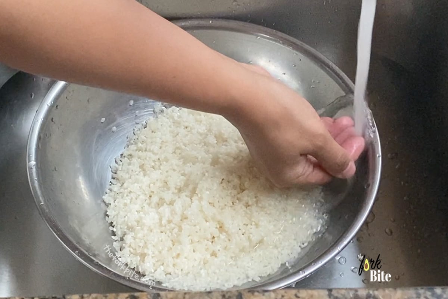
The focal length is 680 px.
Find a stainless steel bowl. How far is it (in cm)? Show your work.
Position in the image: (96, 145)
Edges: (29, 170), (376, 135)
Size in pixels = √((376 - 29)² + (170 - 135)²) = 349 px
Actual size ≈ 33.0 cm
Depth = focal length × actual size / size in pixels = 680 × 33.0 / 349 = 64.3 cm
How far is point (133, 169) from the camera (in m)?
0.660
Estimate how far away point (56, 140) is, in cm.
63.4
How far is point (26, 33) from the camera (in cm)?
39.2
